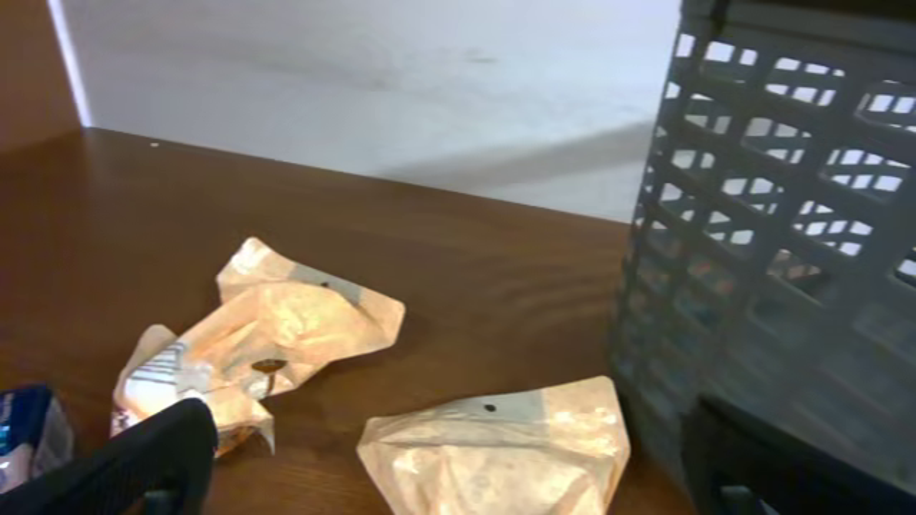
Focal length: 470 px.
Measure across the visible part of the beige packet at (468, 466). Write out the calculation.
Physical size ≈ 14.0 cm
Edges: (375, 483), (627, 440)
Apparent size = √((627 - 375)² + (483 - 440)²) = 256 px
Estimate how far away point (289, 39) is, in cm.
55.5
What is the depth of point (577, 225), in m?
0.596
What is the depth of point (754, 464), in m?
0.073
